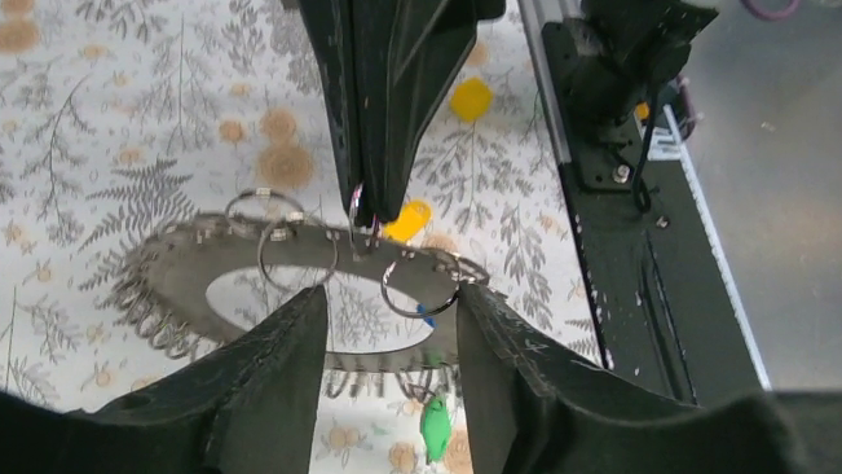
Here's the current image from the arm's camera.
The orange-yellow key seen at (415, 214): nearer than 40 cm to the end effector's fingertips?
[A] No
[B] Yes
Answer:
B
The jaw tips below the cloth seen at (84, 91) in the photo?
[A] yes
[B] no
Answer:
A
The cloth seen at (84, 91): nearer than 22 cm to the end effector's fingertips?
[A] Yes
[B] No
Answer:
B
